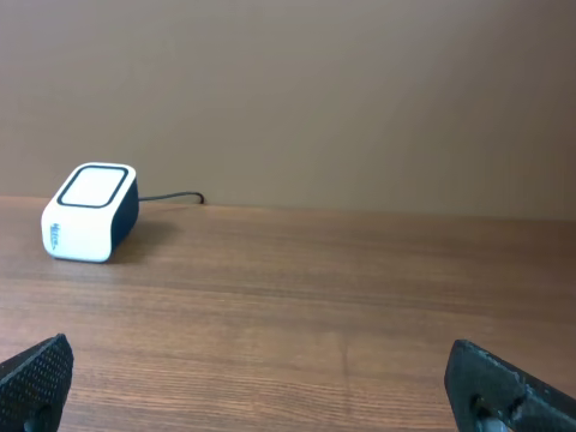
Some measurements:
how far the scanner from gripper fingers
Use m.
0.417 m
